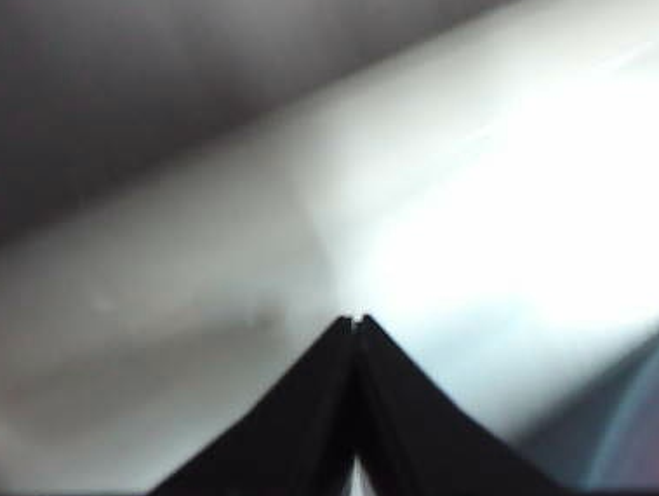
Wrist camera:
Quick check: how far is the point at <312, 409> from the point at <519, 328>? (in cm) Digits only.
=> 11.6
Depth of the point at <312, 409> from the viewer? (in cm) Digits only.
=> 9.9
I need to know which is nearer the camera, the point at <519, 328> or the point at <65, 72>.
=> point at <65, 72>
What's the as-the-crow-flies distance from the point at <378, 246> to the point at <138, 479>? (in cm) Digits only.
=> 7.3
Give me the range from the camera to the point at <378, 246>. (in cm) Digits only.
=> 19.0
